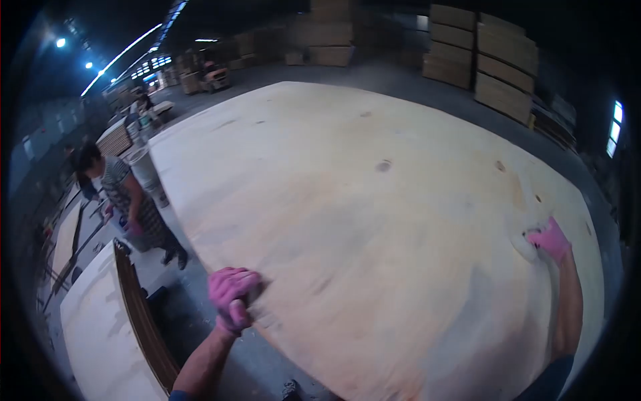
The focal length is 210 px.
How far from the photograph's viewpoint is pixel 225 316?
26.7cm

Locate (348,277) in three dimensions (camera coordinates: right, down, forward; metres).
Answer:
(0.046, 0.140, 0.326)

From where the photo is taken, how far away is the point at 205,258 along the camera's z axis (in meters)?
0.362

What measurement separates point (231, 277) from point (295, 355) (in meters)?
0.167

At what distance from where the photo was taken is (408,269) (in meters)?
0.321

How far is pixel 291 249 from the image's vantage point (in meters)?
0.380

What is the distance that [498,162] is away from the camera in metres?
0.590

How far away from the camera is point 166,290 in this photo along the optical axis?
1343 mm

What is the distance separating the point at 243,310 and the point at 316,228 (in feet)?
0.726

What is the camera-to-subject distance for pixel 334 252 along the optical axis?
0.371 meters

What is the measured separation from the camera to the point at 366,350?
228 millimetres

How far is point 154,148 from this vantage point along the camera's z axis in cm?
81.4

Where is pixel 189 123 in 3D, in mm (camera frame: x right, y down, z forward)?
(-774, -415, 960)

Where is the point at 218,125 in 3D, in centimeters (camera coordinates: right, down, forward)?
(-50.4, -33.6, 86.8)

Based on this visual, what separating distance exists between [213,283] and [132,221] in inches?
62.79

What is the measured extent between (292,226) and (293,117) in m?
0.582

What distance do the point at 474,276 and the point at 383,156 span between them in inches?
16.41
